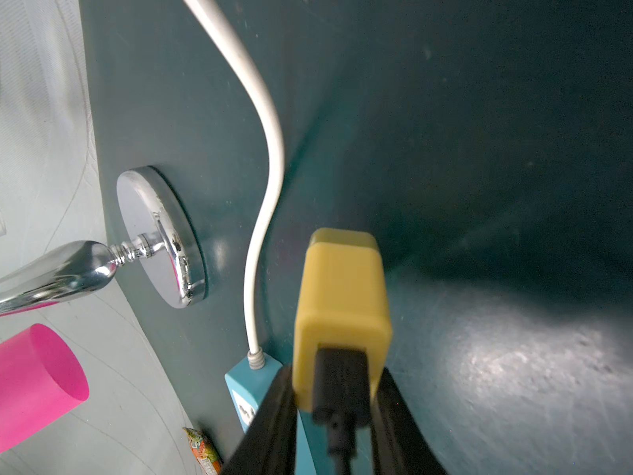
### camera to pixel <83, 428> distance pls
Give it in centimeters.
62.6

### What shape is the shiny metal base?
A flat round disc

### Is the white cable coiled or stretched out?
The white cable is stretched out in a loose curve.

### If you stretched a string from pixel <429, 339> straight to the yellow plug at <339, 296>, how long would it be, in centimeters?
6.3

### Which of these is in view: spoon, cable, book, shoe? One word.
Cable

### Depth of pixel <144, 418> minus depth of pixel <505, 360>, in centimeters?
59.1

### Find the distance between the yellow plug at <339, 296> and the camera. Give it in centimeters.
7.5

